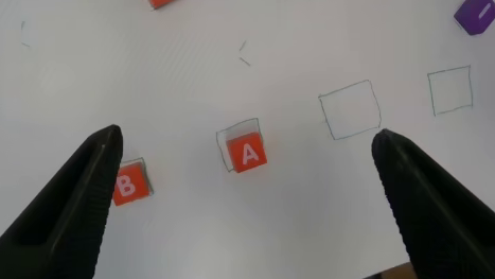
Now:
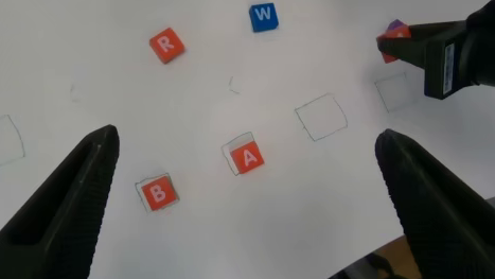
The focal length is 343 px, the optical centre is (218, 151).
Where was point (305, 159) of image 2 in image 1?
[319, 162]
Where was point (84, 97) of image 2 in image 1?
[38, 42]
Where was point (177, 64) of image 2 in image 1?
[172, 11]
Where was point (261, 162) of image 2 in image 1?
[263, 162]
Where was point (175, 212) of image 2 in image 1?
[146, 208]
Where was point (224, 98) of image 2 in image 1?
[229, 68]
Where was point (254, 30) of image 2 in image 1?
out of view
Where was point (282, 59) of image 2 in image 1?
[316, 26]
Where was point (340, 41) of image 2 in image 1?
[398, 11]
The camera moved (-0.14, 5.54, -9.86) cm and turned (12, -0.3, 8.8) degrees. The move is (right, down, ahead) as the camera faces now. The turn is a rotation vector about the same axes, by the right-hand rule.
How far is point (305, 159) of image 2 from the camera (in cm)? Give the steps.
Match in image 1: (319, 162)
Lens distortion: small
Without the rotation = (319, 162) rotated by (-12, 0.3, -8.8) degrees = (330, 219)
Parallax in y = 219 - 159 = 60 px
Pixels from centre = 219 - 151 = 68 px
Depth = (focal length · move down - pixels from centre · move ahead) / parallax = (343 · 5.54 - 68 · (-9.86)) / 60 = (1900.22 - (-670.48)) / 60 = 2570.7 / 60 = 42.8 cm
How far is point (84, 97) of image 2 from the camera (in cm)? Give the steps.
Match in image 1: (38, 42)
Lens distortion: small
Without the rotation = (38, 42) rotated by (-12, 0.3, -8.8) degrees = (38, 144)
Parallax in y = 144 - 97 = 47 px
Pixels from centre = 144 - 151 = -7 px
Depth = (focal length · move down - pixels from centre · move ahead) / parallax = (343 · 5.54 - (-7) · (-9.86)) / 47 = (1900.22 - 69.02) / 47 = 1831.2 / 47 = 39.0 cm
